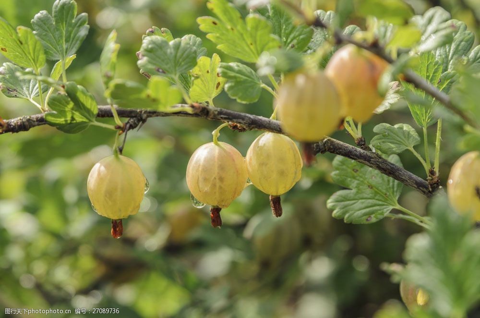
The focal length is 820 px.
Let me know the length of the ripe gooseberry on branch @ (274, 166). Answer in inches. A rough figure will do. About 1 in.
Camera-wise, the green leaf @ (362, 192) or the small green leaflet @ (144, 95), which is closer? The small green leaflet.
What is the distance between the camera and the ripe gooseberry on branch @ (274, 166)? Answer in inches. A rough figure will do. About 10 in.
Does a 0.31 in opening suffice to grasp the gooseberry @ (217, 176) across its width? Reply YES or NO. NO.
